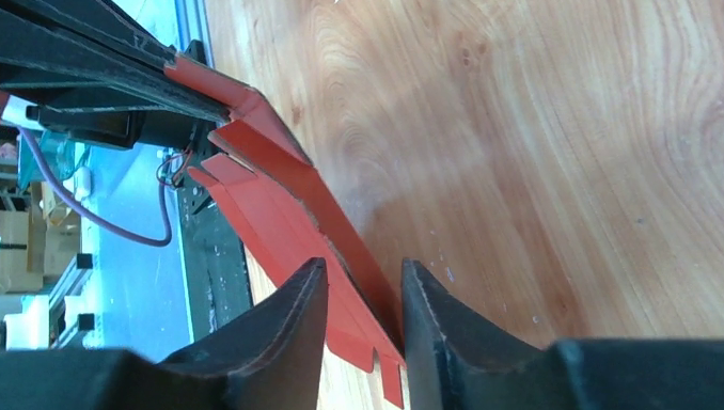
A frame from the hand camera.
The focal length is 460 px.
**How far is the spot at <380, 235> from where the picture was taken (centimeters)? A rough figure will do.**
about 30 cm

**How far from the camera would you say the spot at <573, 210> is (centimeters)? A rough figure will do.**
about 21 cm

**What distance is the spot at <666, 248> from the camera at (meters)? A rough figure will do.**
about 0.18 m

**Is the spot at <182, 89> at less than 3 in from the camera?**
no

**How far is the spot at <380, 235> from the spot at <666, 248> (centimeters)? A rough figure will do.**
about 16 cm

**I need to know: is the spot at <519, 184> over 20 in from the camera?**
no

